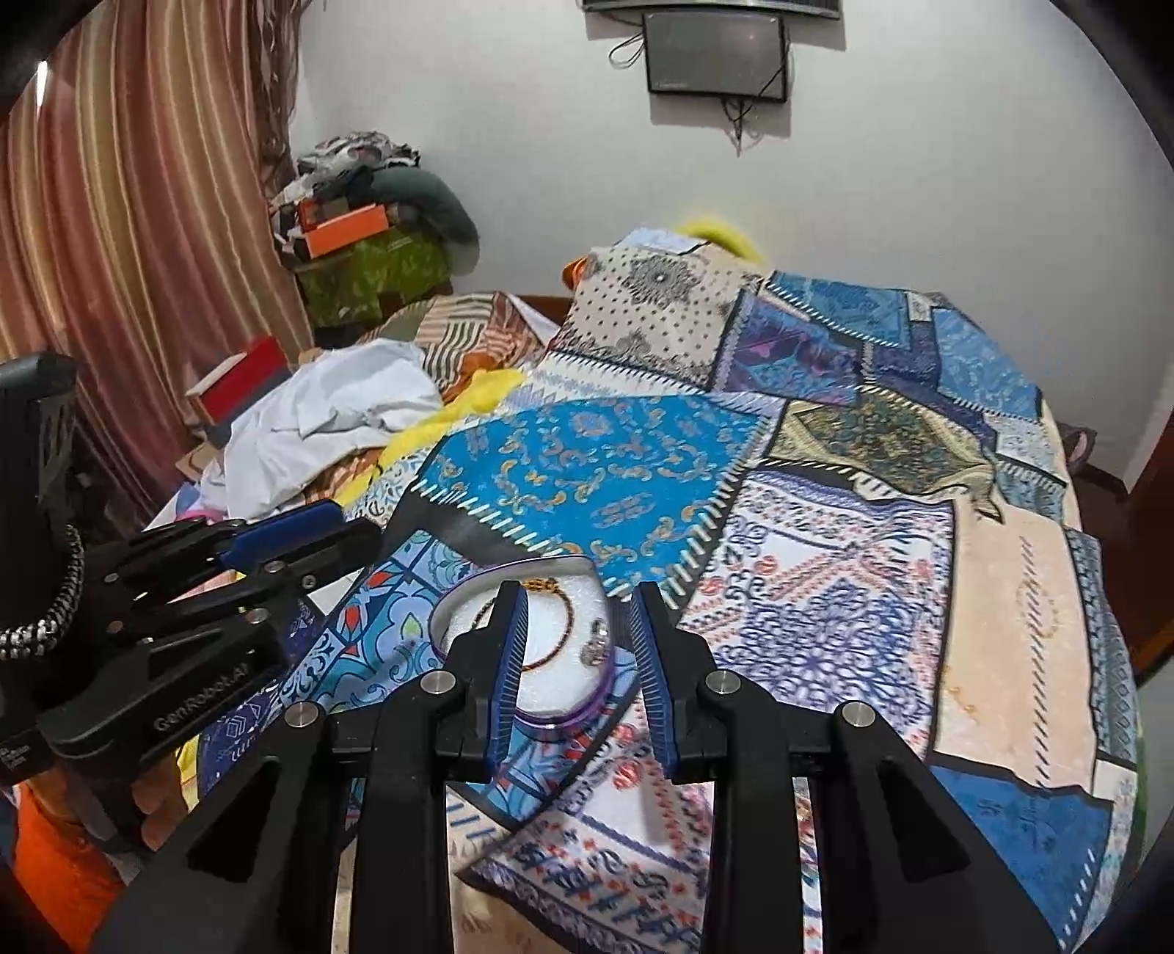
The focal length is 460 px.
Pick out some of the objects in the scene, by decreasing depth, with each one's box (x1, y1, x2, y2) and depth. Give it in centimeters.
yellow cloth: [675, 216, 764, 263]; 120.6 cm
orange box: [305, 205, 389, 258]; 116.2 cm
red box: [186, 336, 288, 424]; 85.5 cm
white cloth: [224, 339, 442, 519]; 70.9 cm
white cloth: [619, 227, 704, 255]; 65.9 cm
yellow cloth: [333, 368, 525, 507]; 58.3 cm
patchwork bedspread: [205, 245, 1138, 954]; 29.2 cm
silver earring: [580, 619, 609, 668]; 21.8 cm
heart-shaped jewelry box: [429, 556, 614, 740]; 21.8 cm

